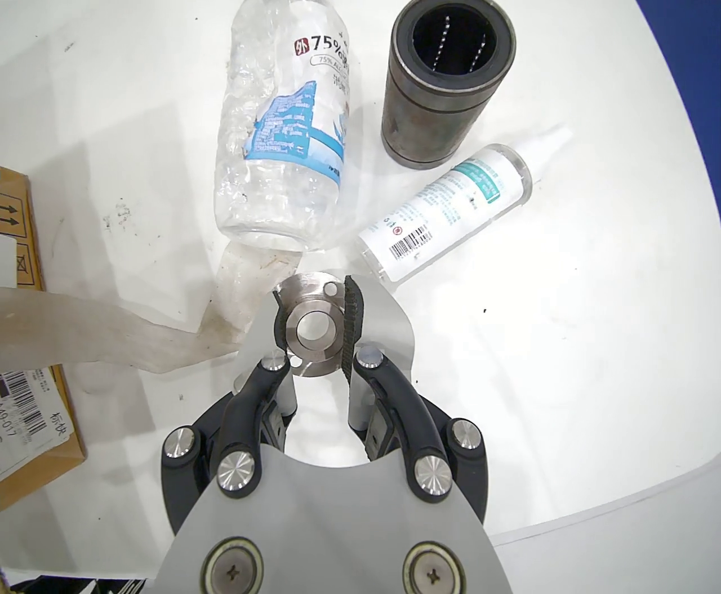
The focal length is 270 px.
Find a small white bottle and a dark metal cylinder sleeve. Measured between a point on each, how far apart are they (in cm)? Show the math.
Small white bottle: pixel (451, 215), depth ≈ 13.5 cm
Dark metal cylinder sleeve: pixel (445, 84), depth ≈ 10.3 cm
Difference in the image plane ≈ 4.6 cm
Depth difference = 13.5 − 10.3 = 3.2 cm
Distance = √(difference in the image plane² + depth difference²) = √(4.6² + 3.2²) = 5.6 cm
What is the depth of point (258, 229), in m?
0.129
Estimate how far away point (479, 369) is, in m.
0.171
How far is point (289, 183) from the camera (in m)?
0.125
